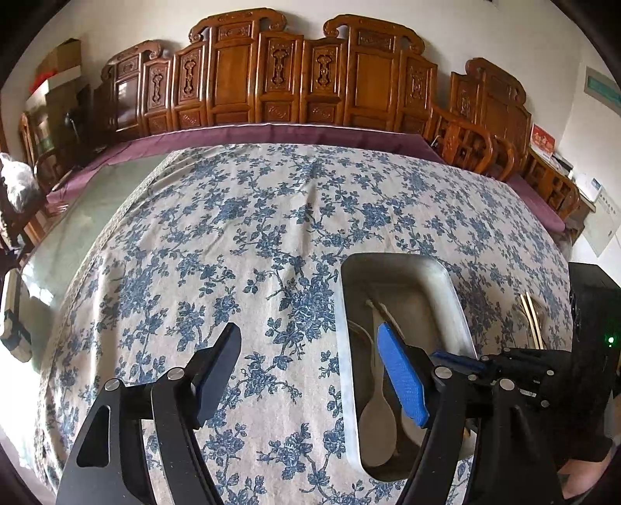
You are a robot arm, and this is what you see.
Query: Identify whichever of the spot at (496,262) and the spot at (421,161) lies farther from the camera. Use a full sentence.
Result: Checking the spot at (496,262) against the spot at (421,161), the farther from the camera turns out to be the spot at (421,161).
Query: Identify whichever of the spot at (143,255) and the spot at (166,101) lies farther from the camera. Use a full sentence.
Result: Checking the spot at (143,255) against the spot at (166,101), the farther from the camera turns out to be the spot at (166,101).
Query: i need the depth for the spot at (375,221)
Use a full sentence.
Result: The estimated depth of the spot at (375,221) from the camera is 360 mm.
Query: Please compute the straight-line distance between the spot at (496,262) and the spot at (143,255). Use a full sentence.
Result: The Euclidean distance from the spot at (496,262) to the spot at (143,255) measures 568 mm.
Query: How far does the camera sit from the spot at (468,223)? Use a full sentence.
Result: The z-distance from the camera to the spot at (468,223) is 387 mm.
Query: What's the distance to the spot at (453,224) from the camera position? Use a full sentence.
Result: Measured from the camera, the spot at (453,224) is 378 mm away.
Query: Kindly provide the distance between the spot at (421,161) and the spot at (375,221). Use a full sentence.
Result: The estimated distance from the spot at (375,221) to the spot at (421,161) is 345 mm.
